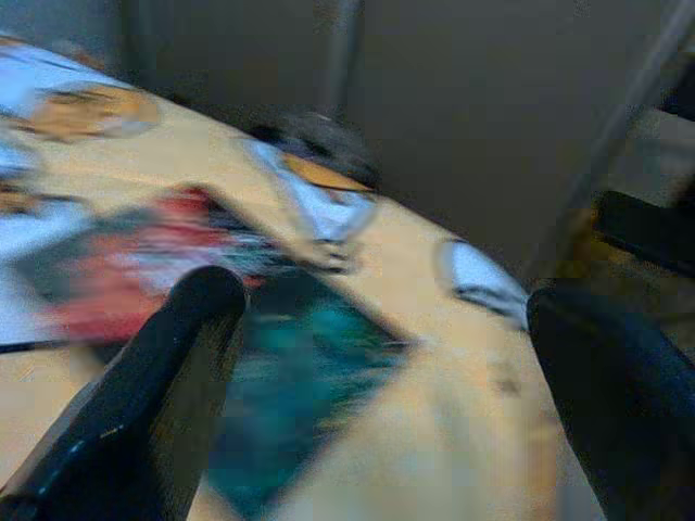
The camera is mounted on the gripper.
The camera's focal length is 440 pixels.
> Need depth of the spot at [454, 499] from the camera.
The depth is 223 mm.
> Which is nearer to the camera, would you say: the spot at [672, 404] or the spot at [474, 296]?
Should be the spot at [672, 404].
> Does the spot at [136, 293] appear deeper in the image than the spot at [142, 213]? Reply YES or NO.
NO
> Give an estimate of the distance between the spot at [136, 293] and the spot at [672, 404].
approx 254 mm
